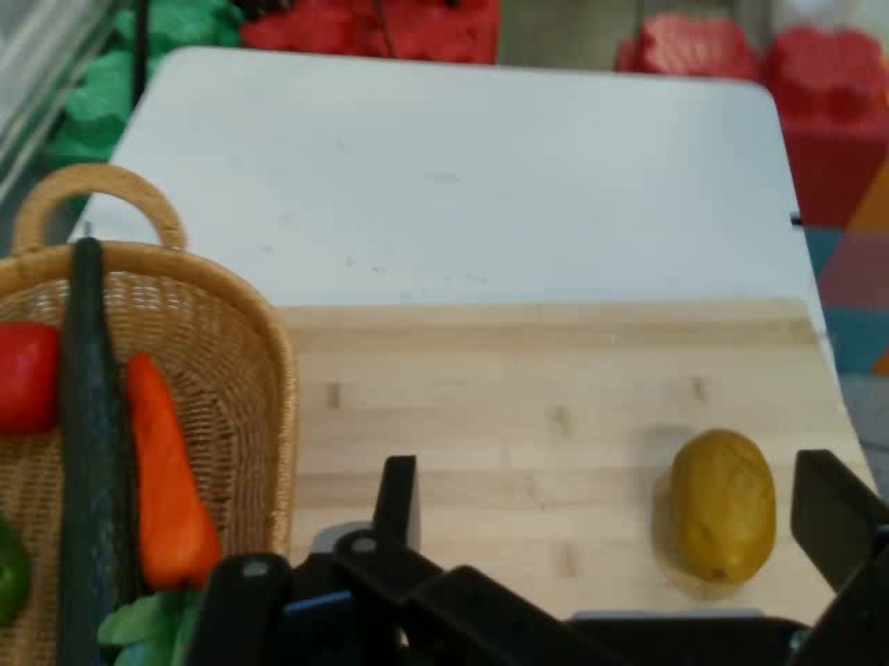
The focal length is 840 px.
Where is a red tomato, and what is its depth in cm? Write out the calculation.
Position in the image: (29, 346)
Edge pixels: (29, 323), (29, 433)
Span in the image = 433 - 323 = 110 px
Physical span ~ 6.5 cm
Depth = focal length * physical span / span in the image = 840 * 6.5 / 110 = 49.6 cm
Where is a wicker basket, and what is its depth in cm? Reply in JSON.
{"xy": [214, 339], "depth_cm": 54.9}
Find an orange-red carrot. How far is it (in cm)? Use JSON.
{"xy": [177, 533], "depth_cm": 44.8}
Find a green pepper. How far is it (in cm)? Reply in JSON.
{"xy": [14, 561], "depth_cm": 46.1}
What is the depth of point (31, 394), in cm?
48.7
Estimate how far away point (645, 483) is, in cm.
53.3
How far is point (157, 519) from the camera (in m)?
0.45
